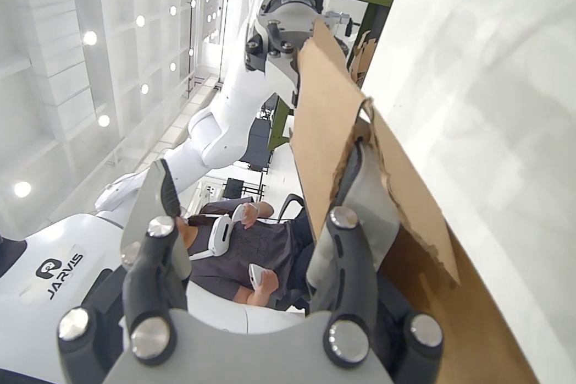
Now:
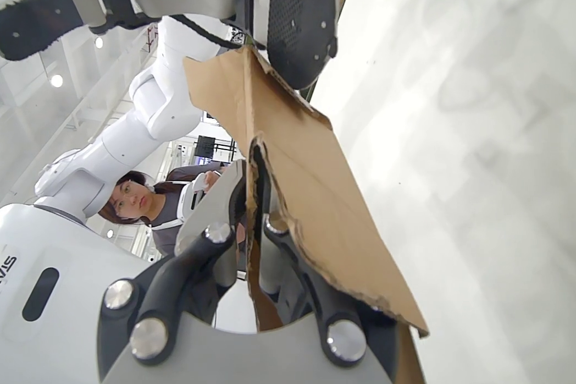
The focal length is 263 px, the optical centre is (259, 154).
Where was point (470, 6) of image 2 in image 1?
[468, 59]
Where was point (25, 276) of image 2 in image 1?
[88, 273]
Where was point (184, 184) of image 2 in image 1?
[216, 217]
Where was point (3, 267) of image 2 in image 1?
[71, 262]
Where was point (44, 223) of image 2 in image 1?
[105, 231]
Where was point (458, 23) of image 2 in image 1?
[459, 72]
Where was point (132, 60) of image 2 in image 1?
[172, 105]
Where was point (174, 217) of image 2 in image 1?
[206, 248]
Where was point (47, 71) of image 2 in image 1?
[97, 111]
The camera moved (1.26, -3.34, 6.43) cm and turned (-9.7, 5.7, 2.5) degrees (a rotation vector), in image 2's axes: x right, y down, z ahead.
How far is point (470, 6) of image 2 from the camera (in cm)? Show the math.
In image 1: (468, 59)
Lens distortion: too large to triangulate
Depth: about 23.7 cm
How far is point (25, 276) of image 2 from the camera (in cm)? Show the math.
In image 1: (88, 273)
Lens distortion: too large to triangulate
Depth: about 32.4 cm
